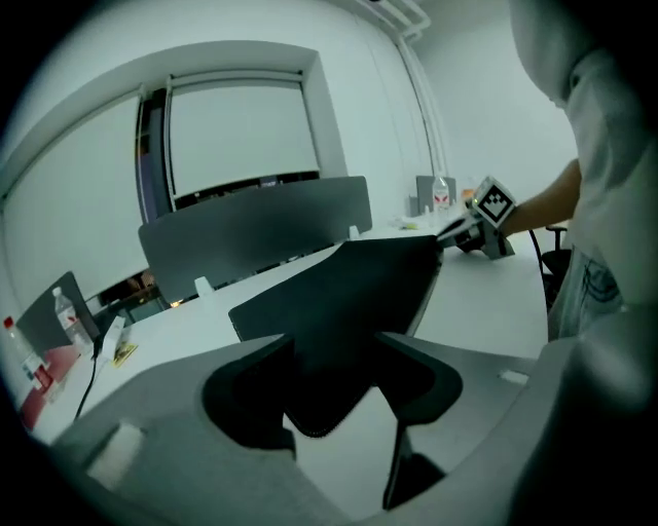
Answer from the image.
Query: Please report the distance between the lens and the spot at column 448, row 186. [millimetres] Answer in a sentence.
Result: The distance from the camera to the spot at column 448, row 186 is 993 mm.
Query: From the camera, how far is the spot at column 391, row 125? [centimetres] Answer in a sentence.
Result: The camera sees the spot at column 391, row 125 at a depth of 74.4 cm.
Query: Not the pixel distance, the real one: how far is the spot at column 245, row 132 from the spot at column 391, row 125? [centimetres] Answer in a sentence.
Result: The spot at column 245, row 132 and the spot at column 391, row 125 sit about 83.1 cm from each other.
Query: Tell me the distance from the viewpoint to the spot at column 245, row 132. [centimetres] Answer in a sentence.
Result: The spot at column 245, row 132 appears at a camera distance of 52.3 cm.
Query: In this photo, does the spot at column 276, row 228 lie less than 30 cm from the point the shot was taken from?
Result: No.
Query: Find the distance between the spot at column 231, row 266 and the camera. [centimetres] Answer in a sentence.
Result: The spot at column 231, row 266 sits 40.4 cm from the camera.
